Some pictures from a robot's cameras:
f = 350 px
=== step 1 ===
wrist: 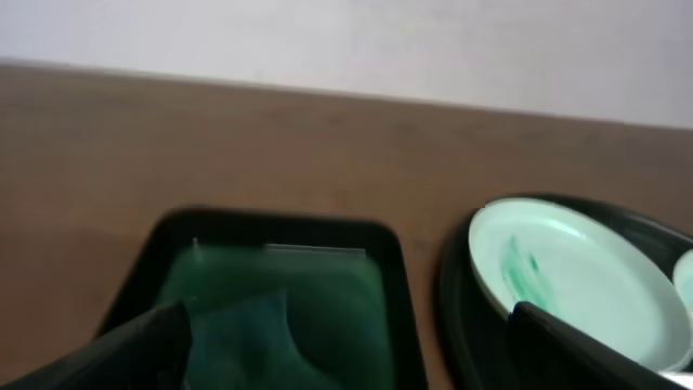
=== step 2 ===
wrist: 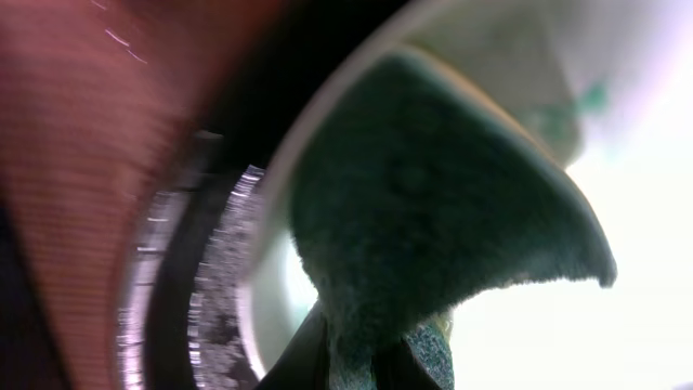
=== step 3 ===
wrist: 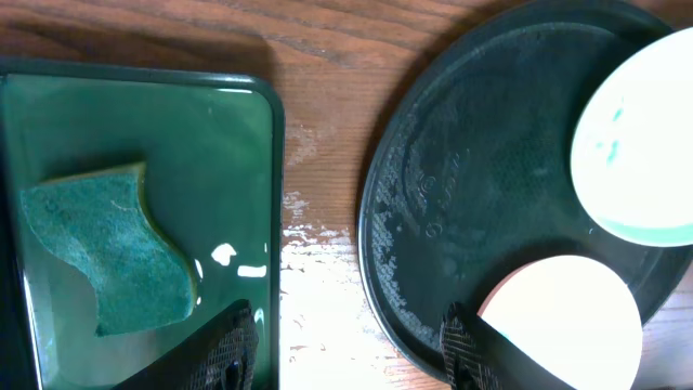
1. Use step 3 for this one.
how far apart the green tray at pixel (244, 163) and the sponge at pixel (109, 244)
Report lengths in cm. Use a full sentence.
distance from the green tray at pixel (244, 163) to the sponge at pixel (109, 244) is roughly 10.2 centimeters
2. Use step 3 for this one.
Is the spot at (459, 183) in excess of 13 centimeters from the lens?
yep
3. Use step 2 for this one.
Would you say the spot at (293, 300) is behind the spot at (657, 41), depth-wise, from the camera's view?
yep
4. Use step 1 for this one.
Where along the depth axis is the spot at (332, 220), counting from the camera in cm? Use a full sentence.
Seen from the camera, the spot at (332, 220) lies at a depth of 29.3 centimeters.
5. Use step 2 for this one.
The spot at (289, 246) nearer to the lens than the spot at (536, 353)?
yep
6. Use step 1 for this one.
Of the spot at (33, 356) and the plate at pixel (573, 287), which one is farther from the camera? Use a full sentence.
In terms of distance to the camera, between the plate at pixel (573, 287) and the spot at (33, 356) the larger belongs to the plate at pixel (573, 287).
